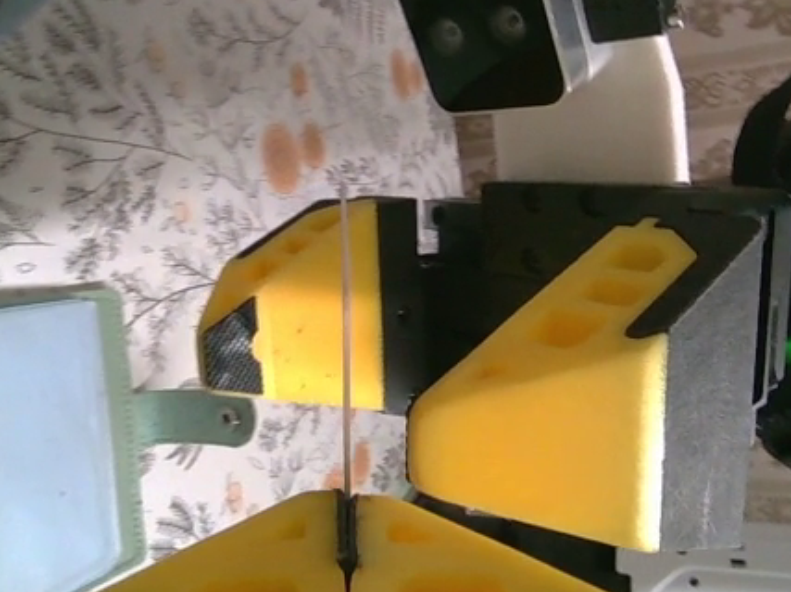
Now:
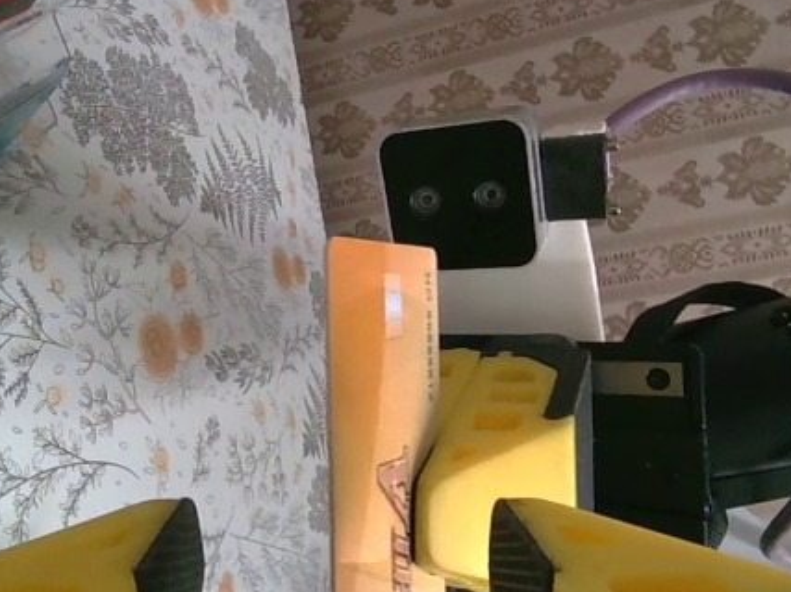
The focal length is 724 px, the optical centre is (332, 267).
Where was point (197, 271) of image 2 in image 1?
[317, 75]
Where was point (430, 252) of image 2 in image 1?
moved
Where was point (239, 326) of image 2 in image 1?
[359, 138]
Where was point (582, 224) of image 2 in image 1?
moved
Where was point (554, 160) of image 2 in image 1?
moved
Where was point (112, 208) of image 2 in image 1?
out of view
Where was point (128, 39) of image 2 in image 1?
out of view
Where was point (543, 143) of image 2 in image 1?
moved
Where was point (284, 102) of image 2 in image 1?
out of view
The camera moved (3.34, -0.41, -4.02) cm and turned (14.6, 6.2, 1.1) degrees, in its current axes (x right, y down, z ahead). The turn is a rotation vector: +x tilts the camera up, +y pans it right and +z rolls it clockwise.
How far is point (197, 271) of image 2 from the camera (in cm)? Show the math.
Match in image 1: (317, 75)
Lens distortion: small
With the camera's turn undone = (317, 75) rotated by (-14.6, -6.2, -1.1) degrees = (238, 264)
Disparity in x = 238 − 197 = 41 px
Pixels from centre = 238 − 332 = -94 px
Depth = (focal length × move right − pixels from centre × move ahead) / disparity = (724 × 3.34 − (-94) × (-4.02)) / 41 = (2418.16 − 377.88) / 41 = 2040.28 / 41 = 49.8 cm
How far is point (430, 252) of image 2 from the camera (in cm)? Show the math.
Match in image 1: it moved, so can't triangulate
Estimated depth ≈ 13.0 cm
